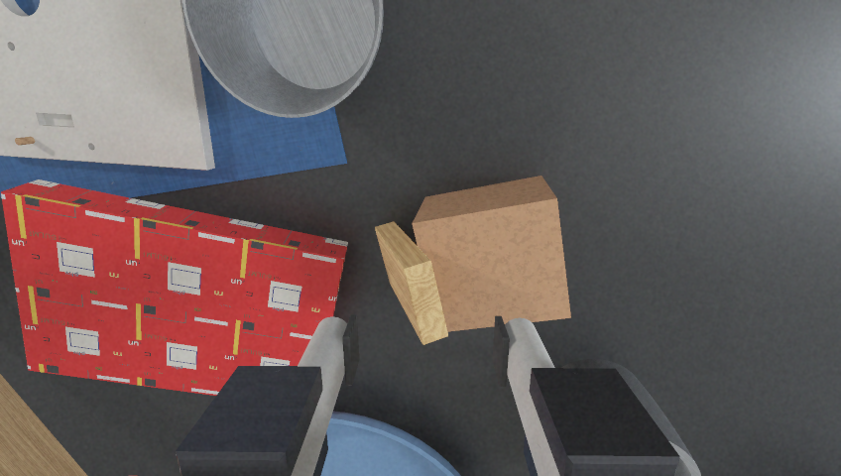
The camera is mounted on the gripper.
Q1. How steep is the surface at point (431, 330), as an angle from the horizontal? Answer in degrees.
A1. 24

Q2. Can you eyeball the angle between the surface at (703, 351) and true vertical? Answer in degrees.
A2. 90

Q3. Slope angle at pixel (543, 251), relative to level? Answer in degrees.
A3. 0

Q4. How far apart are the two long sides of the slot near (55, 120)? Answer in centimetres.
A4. 0.8

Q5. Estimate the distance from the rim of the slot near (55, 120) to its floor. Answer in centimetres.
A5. 0.5

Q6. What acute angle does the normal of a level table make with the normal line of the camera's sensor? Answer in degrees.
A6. 22

